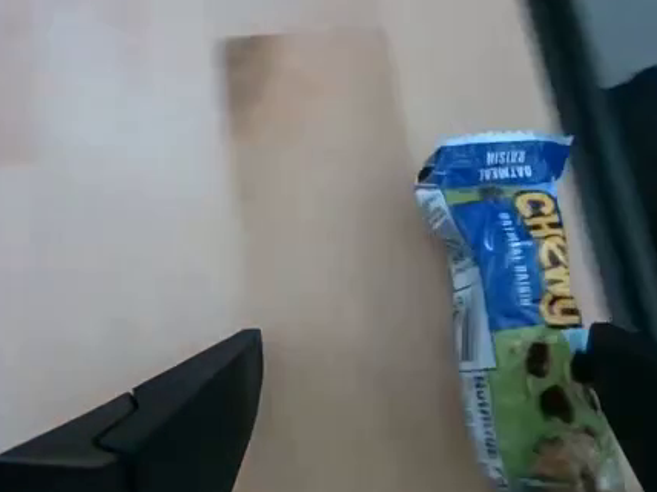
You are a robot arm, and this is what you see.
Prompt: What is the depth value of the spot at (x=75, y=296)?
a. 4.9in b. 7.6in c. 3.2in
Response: a. 4.9in

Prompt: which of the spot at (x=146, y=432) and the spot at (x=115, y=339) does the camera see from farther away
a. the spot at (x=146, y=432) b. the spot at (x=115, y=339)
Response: b. the spot at (x=115, y=339)

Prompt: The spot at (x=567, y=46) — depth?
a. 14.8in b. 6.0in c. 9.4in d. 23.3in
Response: b. 6.0in

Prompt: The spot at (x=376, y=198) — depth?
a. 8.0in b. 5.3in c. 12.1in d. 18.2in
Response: b. 5.3in

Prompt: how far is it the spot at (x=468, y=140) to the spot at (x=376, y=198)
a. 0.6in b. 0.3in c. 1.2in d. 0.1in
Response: c. 1.2in

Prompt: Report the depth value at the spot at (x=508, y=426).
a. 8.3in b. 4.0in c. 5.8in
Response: b. 4.0in

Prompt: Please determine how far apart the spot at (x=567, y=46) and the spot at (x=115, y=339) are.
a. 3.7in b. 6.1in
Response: b. 6.1in

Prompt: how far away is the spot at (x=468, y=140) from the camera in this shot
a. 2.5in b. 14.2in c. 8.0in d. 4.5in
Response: d. 4.5in

